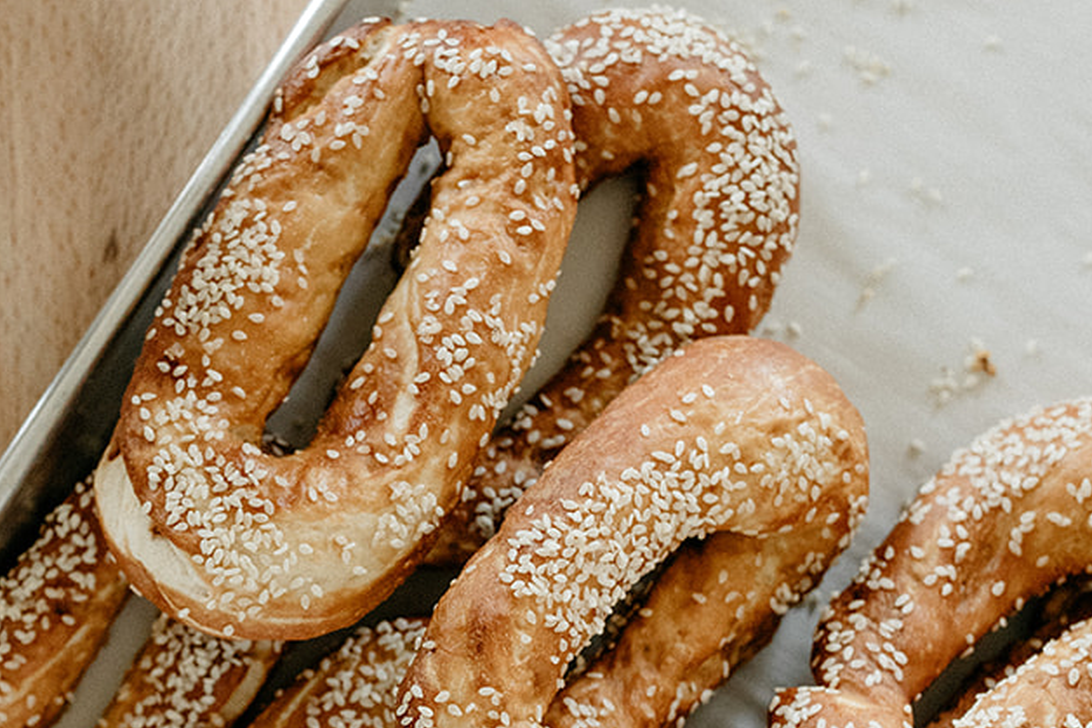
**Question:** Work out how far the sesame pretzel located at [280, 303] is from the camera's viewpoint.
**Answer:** 61.4 cm

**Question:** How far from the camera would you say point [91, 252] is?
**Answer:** 67.2 cm

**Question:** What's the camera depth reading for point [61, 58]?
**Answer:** 67.2 cm

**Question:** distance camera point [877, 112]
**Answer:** 66.5 cm

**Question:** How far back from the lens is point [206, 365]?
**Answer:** 61.6 cm

